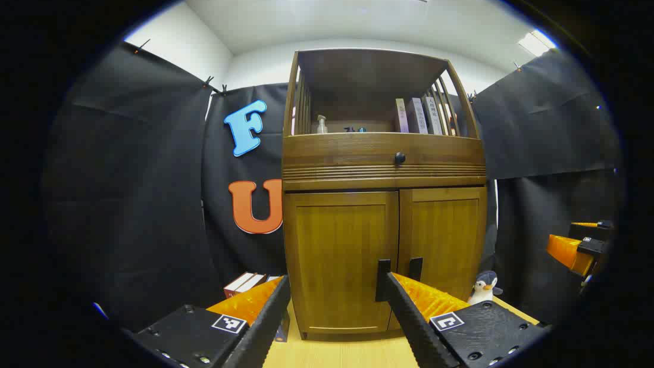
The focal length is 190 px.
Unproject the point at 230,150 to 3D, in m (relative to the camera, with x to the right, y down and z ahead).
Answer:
(-0.550, -0.221, 0.972)

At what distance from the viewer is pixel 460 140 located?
0.43m

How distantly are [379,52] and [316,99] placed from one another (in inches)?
17.34

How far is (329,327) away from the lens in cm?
43.9

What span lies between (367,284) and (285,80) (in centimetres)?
133.1

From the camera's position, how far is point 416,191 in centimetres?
43.4

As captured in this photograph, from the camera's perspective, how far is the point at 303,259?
446 mm

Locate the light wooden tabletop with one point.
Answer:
(343, 364)

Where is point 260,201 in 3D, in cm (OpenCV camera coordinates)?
(-34.2, 9.9, 93.7)

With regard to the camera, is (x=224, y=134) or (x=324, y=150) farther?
(x=224, y=134)

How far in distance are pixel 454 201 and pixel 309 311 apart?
54.6cm

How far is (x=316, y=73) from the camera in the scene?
0.67 m

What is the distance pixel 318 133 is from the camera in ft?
2.67

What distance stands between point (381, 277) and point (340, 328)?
0.27 meters

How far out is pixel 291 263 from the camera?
1.467 ft

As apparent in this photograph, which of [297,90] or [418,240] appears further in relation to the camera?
[297,90]

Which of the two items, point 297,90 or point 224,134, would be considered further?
point 224,134

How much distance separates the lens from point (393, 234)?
0.43m

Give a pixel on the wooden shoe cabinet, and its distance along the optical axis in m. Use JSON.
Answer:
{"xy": [384, 174], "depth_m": 0.447}
